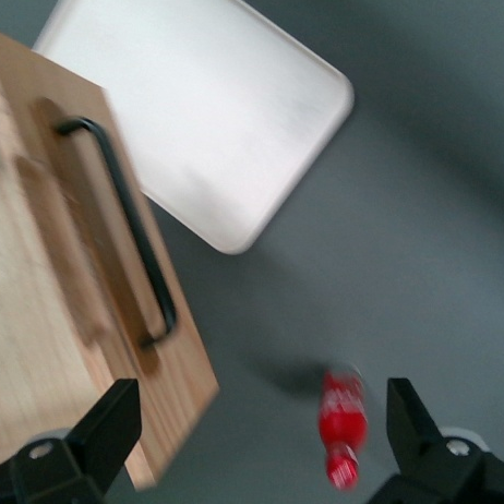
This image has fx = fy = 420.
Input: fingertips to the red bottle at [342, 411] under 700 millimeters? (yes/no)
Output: yes
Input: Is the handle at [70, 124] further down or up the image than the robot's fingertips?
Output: up
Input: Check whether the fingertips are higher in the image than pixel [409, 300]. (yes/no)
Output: no
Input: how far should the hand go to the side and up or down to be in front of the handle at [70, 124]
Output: left 130 millimeters, up 114 millimeters
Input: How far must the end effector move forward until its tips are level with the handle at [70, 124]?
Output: 130 millimeters
